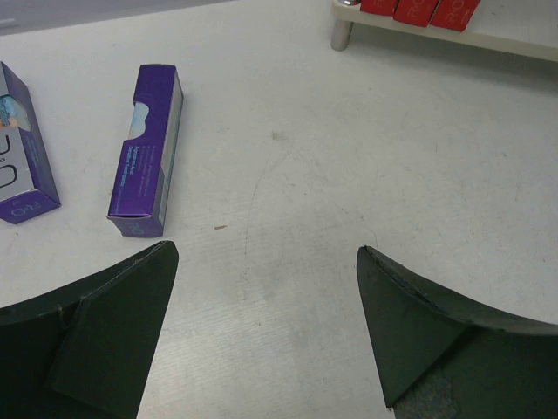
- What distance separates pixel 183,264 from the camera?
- Roughly 0.330 m
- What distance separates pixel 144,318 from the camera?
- Roughly 0.117 m
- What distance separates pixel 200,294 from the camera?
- Roughly 0.317 m
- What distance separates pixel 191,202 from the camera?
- Roughly 0.358 m
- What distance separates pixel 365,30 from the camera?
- Roughly 0.484 m
